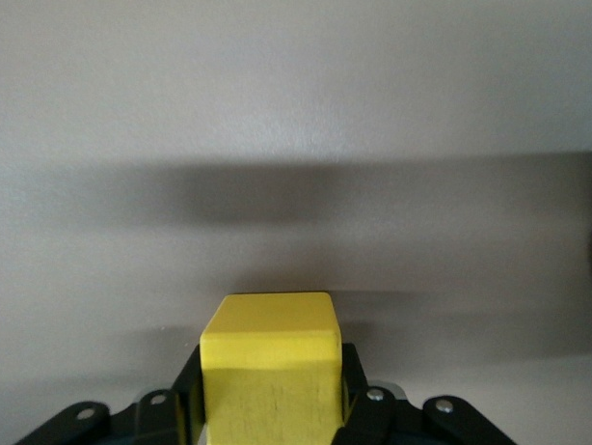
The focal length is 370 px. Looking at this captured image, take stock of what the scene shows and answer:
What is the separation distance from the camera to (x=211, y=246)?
178 mm

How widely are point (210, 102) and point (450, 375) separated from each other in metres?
0.177

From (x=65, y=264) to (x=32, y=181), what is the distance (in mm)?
41

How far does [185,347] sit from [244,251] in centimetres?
5.6

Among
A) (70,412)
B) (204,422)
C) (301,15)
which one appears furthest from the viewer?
(301,15)

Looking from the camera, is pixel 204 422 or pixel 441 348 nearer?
pixel 204 422

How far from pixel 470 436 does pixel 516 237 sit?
0.384ft

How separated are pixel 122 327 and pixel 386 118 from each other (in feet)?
0.528

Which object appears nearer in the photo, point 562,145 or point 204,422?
point 204,422

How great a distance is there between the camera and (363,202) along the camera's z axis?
0.579 feet

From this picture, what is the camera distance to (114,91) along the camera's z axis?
170mm

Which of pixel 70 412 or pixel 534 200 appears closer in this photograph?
pixel 70 412

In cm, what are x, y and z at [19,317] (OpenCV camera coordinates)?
(-13.3, 4.6, 18.0)

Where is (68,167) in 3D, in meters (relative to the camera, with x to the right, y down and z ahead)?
(-0.105, -0.026, 0.173)

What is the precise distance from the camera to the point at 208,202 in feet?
0.577

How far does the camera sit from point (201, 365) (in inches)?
5.45

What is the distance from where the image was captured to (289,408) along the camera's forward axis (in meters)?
0.131

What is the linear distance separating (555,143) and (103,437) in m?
0.215

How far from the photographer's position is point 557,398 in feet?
0.615

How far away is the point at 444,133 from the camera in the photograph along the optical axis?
6.85 inches

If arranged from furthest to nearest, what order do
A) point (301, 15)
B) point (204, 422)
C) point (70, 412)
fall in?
point (301, 15), point (204, 422), point (70, 412)

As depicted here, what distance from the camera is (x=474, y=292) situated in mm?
181

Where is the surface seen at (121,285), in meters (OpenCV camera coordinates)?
(-0.084, 0.030, 0.179)
